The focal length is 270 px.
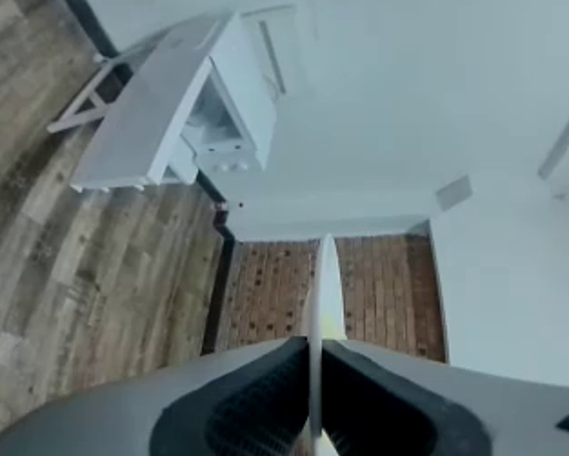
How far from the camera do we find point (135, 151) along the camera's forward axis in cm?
46.3

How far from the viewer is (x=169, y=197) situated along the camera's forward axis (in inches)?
56.63

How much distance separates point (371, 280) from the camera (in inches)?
62.07

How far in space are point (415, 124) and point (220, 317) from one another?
1.56 metres

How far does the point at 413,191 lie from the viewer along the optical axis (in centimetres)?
154.2

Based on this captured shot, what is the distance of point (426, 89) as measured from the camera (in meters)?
0.94

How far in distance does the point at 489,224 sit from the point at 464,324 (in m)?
0.61

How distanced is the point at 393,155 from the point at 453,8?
0.75 metres

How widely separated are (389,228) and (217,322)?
123.8cm

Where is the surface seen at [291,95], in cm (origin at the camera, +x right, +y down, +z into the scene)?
(2.4, -53.2, 102.3)

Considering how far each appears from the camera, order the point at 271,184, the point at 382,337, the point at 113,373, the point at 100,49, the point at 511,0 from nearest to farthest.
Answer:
the point at 511,0, the point at 100,49, the point at 113,373, the point at 382,337, the point at 271,184

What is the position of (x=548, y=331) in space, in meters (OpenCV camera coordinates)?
(1.350, 0.573, 1.032)

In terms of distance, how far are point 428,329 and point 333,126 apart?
1.19 meters

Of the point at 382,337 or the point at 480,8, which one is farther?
the point at 382,337

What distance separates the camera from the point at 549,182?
120.3 cm

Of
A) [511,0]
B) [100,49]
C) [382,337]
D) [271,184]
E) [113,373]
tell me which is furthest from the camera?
[271,184]

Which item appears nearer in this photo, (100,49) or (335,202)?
(100,49)

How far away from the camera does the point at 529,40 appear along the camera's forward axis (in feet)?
2.10

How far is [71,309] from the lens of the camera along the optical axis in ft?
2.89

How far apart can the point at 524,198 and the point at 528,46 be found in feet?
3.28

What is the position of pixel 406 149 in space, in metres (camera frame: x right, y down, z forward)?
(0.606, -0.388, 1.253)

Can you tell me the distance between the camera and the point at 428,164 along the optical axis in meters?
1.32

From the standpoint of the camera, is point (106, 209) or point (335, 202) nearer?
point (106, 209)
